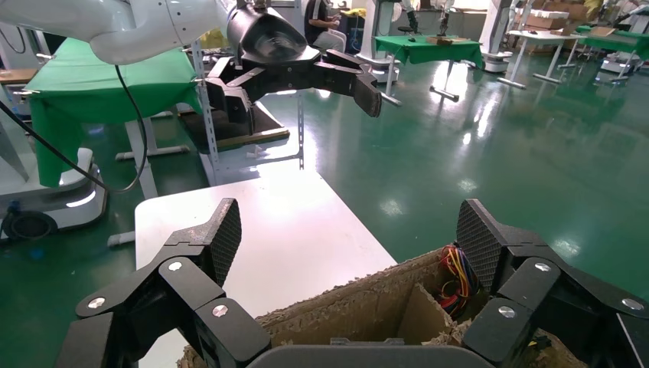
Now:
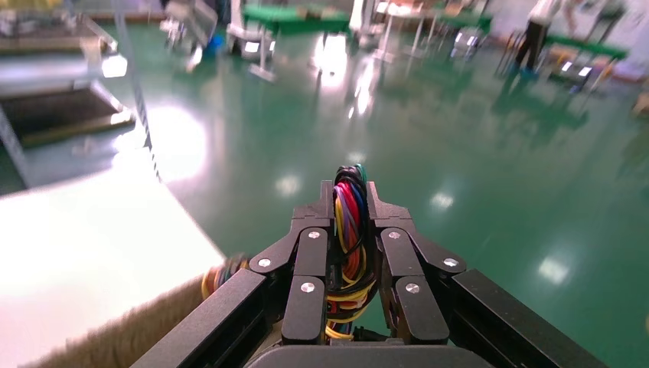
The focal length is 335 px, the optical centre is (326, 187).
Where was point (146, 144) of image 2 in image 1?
[298, 155]
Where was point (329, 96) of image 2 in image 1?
[448, 120]
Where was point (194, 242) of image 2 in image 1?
[363, 237]
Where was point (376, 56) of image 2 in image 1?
[503, 81]
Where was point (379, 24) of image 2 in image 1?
[510, 47]
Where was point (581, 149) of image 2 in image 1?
out of view
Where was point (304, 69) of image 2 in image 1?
[427, 93]
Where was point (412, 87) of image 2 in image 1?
[544, 115]
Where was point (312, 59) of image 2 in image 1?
[436, 83]
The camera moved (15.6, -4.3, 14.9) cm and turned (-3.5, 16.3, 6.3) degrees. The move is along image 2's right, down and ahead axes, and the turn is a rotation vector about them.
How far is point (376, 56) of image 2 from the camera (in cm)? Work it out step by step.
Match in image 1: (503, 81)
Lens distortion: small
With the camera's turn undone = (503, 81) rotated by (3.5, -16.3, -6.3) degrees = (385, 57)
Parallax in x = 385 - 376 = 9 px, too small to triangulate
Estimated depth ~ 484.2 cm
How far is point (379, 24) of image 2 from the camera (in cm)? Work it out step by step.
Match in image 1: (510, 47)
Lens distortion: small
With the camera's turn undone = (510, 47) rotated by (3.5, -16.3, -6.3) degrees = (388, 24)
Parallax in x = 388 - 379 = 9 px, too small to triangulate
Estimated depth ~ 536.3 cm
